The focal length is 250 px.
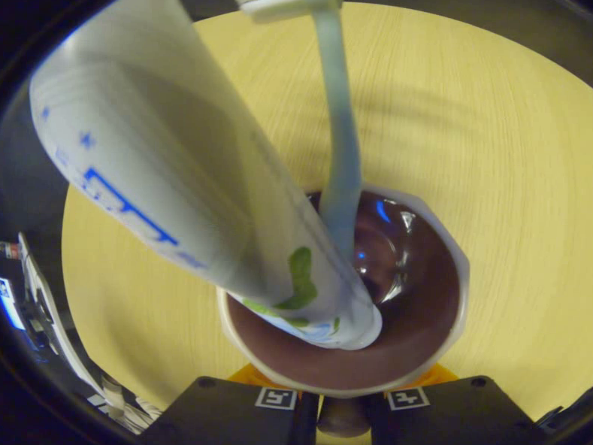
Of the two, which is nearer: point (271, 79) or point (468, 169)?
point (468, 169)

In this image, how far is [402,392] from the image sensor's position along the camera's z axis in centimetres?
5.7

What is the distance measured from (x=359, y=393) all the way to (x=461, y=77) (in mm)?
303

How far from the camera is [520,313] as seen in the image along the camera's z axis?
0.14 m

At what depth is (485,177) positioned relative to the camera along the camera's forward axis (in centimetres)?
15.6

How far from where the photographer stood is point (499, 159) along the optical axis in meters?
0.15

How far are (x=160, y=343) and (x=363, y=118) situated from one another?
32.0 cm

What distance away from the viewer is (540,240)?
137mm

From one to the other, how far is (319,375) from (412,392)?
3.8 cm

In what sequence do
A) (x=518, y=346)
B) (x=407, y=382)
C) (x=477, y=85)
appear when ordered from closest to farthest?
(x=407, y=382)
(x=518, y=346)
(x=477, y=85)

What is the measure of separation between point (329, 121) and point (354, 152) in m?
0.04

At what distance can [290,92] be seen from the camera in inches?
7.72

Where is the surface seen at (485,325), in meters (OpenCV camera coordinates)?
(0.157, 0.103, 0.143)

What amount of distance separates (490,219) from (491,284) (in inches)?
2.50

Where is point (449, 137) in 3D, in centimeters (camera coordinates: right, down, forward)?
(12.7, -8.4, 16.5)

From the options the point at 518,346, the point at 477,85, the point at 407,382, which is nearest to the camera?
the point at 407,382

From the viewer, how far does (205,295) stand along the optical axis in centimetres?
19.1

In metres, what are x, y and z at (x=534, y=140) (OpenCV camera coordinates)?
(0.237, -0.101, 0.143)

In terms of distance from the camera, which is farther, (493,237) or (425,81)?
(425,81)

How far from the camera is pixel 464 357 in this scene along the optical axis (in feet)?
0.47

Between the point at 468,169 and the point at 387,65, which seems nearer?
the point at 468,169

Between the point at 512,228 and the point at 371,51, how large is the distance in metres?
0.24

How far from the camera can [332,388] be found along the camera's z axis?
70mm
